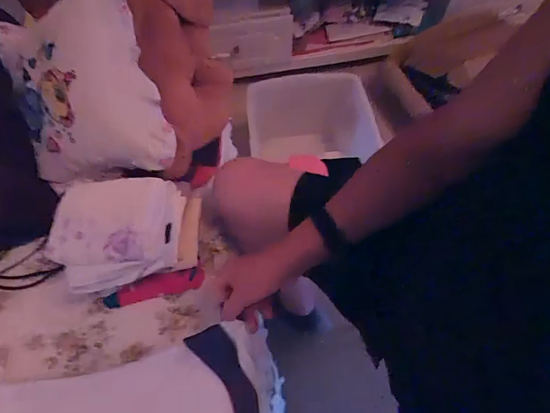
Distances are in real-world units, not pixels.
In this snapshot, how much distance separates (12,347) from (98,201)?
0.315 meters

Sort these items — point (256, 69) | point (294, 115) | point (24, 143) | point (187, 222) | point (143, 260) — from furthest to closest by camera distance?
point (256, 69) > point (294, 115) > point (24, 143) > point (187, 222) > point (143, 260)

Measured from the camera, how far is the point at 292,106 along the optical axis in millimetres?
1254

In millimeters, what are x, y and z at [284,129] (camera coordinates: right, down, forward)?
(35, -294, 1327)

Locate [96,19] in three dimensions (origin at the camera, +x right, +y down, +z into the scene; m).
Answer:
(-0.335, -0.352, 0.645)

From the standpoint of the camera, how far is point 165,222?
586 mm

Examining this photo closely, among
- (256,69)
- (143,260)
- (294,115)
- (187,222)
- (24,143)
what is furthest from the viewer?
(256,69)

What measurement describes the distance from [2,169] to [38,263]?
24.1 centimetres

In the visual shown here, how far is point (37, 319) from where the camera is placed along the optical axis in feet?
2.114

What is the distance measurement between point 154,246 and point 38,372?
1.025 ft

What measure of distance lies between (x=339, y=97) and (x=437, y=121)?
83.2cm

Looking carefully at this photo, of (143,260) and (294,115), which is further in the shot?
(294,115)

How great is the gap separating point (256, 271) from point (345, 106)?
0.935 meters

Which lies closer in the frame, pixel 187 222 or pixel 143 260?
pixel 143 260

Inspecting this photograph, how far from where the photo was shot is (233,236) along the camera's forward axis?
2.348ft

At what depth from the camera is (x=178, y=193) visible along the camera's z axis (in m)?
0.641

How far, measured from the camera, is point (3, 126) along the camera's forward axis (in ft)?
2.479

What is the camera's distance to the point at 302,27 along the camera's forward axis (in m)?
1.520

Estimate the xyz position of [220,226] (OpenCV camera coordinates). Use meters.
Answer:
(-0.113, 0.040, 0.711)

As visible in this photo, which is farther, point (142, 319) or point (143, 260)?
point (142, 319)

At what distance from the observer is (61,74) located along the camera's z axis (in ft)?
2.045

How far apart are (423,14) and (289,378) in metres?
1.560

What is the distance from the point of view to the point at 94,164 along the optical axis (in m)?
0.661
